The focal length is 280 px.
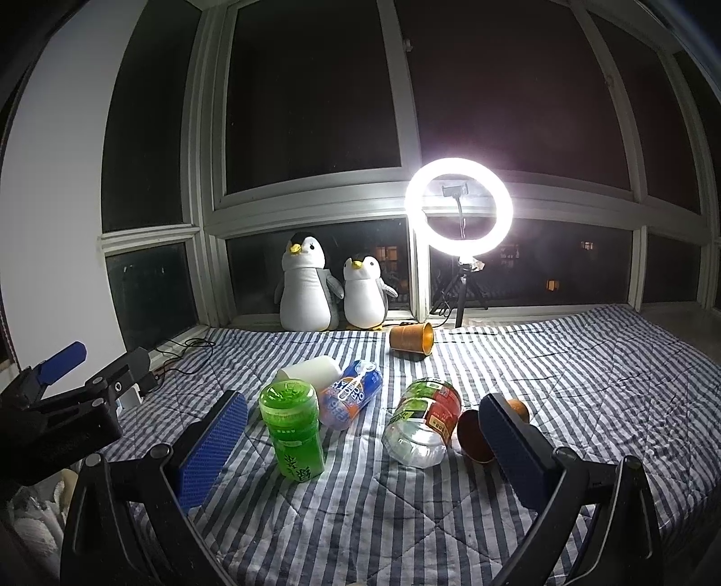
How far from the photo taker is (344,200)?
2.414 ft

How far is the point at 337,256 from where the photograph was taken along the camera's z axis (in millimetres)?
840

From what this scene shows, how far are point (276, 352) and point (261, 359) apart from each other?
0.144 feet

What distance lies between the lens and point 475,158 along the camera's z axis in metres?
0.668

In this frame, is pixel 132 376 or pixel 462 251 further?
pixel 462 251

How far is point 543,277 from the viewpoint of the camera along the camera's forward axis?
76.2 centimetres

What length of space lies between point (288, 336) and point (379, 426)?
0.422 m

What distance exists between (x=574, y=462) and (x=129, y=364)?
0.210 m

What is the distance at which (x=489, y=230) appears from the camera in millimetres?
594

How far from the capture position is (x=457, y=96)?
0.610 m

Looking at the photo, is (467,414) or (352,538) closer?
(352,538)

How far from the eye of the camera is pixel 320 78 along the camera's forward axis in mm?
644

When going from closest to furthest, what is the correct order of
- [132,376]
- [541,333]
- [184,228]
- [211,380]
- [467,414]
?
[132,376], [467,414], [211,380], [541,333], [184,228]

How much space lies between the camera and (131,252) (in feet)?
1.878

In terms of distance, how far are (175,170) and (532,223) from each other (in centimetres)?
118.9

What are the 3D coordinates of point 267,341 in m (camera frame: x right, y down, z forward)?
(-0.252, 0.077, 0.721)

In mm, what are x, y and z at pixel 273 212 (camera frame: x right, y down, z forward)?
(-267, -305, 777)
